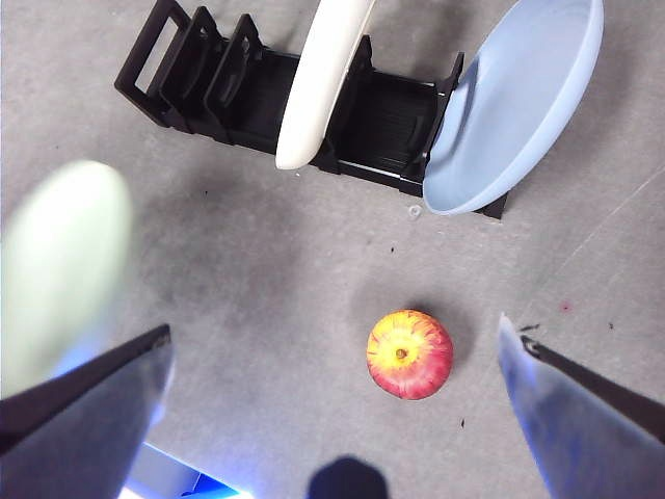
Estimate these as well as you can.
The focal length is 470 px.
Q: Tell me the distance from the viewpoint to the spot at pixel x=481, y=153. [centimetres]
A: It's about 39.2 cm away.
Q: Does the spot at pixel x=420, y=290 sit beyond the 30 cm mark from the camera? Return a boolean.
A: True
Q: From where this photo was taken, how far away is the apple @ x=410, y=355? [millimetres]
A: I'd estimate 364 mm.
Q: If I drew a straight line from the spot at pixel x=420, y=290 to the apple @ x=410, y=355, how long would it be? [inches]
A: Close to 3.4 in.
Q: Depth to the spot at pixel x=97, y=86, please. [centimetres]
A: That's 58.7 cm.
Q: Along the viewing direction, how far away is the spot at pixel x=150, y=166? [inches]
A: Somewhere near 21.1 in.
